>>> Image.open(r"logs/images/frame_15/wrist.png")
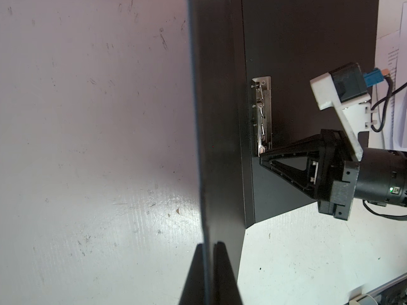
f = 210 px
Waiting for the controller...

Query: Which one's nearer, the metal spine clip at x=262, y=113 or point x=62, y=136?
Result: Point x=62, y=136.
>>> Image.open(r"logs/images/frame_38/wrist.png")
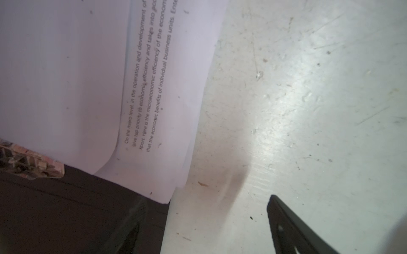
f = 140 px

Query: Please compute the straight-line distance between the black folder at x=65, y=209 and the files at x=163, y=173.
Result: About 4.8 inches.
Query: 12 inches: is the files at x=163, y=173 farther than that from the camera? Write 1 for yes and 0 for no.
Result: 0
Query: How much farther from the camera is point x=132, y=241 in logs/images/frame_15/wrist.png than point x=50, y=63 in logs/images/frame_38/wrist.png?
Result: 6.7 inches.
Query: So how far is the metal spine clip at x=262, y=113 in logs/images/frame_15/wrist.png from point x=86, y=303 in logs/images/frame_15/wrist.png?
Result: About 12.6 inches.
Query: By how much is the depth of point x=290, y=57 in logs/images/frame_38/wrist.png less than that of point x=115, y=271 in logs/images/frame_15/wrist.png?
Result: 7.4 inches.
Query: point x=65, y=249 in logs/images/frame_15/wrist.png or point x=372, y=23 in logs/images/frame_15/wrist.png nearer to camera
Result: Point x=65, y=249 in logs/images/frame_15/wrist.png.
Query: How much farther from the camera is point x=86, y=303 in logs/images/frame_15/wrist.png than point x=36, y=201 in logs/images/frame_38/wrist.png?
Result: 4.9 inches.
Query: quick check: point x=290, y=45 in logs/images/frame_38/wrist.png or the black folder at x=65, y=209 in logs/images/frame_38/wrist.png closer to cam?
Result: Point x=290, y=45 in logs/images/frame_38/wrist.png.
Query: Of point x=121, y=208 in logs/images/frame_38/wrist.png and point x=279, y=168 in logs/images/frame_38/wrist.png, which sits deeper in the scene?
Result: Point x=121, y=208 in logs/images/frame_38/wrist.png.
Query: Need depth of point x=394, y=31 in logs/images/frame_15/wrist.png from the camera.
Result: About 13.3 inches.
